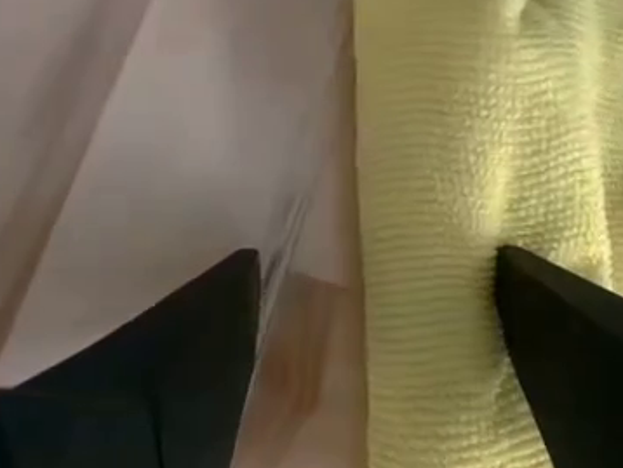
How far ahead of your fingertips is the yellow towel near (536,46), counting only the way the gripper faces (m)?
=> It's 0.022 meters.
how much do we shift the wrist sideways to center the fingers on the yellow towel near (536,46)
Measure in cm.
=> 3.2 centimeters right, more or less.
